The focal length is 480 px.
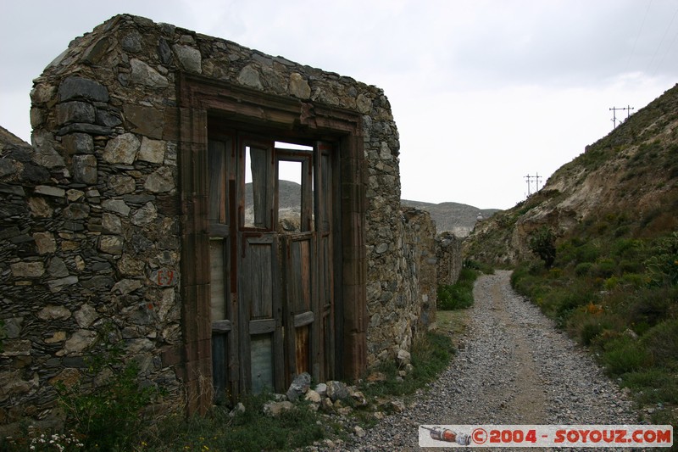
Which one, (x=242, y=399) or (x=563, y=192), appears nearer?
(x=242, y=399)

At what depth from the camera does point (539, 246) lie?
19.0 m

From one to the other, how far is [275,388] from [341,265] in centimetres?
181

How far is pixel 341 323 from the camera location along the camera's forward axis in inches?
255

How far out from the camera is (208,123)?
496 cm

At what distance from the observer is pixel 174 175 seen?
4441mm

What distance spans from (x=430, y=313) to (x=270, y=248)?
610cm

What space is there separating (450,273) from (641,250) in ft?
20.3

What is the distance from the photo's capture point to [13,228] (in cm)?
353

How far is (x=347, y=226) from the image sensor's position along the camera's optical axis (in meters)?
6.41

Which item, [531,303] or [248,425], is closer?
[248,425]

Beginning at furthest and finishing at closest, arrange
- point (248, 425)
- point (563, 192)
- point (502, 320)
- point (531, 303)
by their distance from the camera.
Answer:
point (563, 192)
point (531, 303)
point (502, 320)
point (248, 425)

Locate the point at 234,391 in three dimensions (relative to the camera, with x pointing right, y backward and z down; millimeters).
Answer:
(-1130, -5148, 1783)

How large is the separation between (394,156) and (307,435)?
164 inches

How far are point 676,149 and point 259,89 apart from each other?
21.5 metres

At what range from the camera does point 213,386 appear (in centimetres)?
505

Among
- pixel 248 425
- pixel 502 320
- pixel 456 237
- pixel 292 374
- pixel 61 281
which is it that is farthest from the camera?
pixel 456 237

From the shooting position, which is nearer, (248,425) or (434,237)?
(248,425)

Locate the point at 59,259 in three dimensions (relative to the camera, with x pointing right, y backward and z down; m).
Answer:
(-2.18, -3.73, 0.26)

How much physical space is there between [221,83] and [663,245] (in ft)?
36.4

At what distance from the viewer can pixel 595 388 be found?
21.4 feet

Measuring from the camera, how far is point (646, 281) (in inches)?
388

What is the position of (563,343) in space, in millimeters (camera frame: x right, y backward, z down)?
(4409, -9383, 2300)
